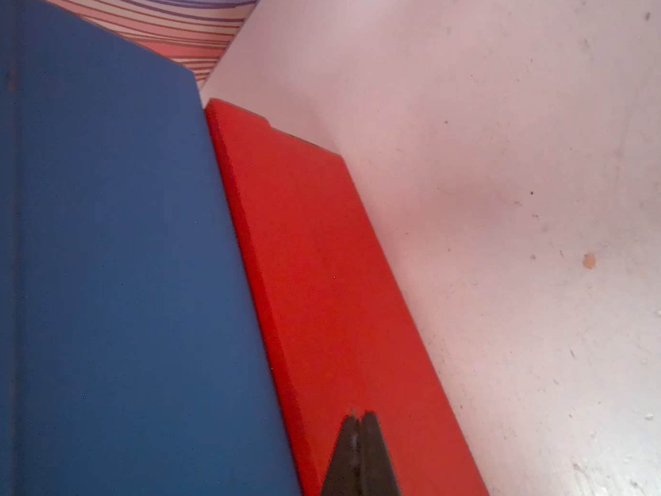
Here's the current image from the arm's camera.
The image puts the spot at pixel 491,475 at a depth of 18 cm.
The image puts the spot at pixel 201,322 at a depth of 13 cm.
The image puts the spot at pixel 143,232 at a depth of 13 cm.
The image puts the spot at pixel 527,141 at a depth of 18 cm.
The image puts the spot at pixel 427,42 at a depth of 24 cm.
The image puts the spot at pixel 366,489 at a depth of 7 cm.
